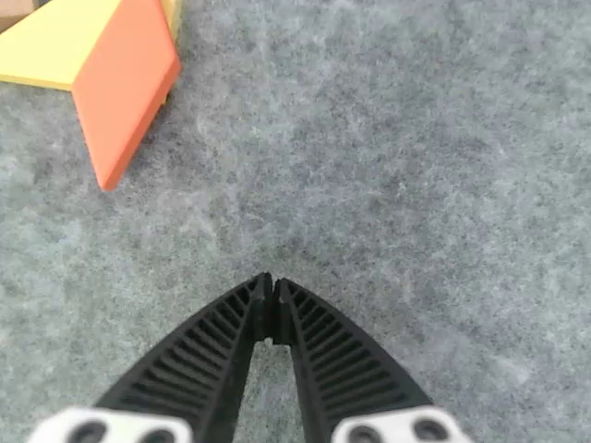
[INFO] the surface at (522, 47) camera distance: 0.15 m
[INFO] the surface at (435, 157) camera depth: 0.15 m
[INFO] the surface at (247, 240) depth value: 0.14 m
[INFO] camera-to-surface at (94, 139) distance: 0.13 m
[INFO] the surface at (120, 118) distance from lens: 0.13 m
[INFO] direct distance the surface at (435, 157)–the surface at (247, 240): 0.07 m
